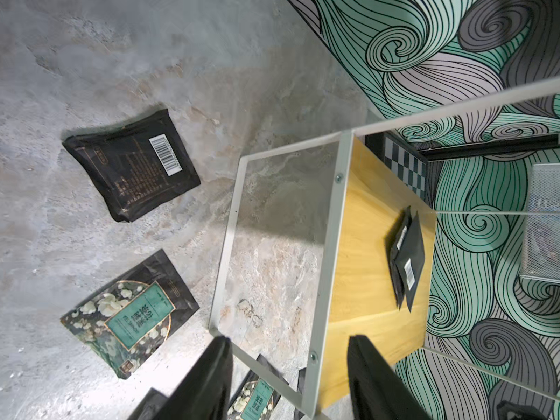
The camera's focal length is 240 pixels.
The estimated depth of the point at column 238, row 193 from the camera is 30.4 centimetres.
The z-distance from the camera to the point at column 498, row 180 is 68.7 centimetres.
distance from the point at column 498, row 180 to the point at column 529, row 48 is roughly 41.0 centimetres
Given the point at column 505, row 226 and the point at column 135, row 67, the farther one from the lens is the point at column 505, row 226.
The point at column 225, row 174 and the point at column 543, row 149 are 87.3 centimetres apart.
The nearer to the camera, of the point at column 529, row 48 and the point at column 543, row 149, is the point at column 529, row 48.
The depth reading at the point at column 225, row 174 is 29.3 centimetres.
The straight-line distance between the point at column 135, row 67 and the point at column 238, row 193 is 15.4 centimetres.
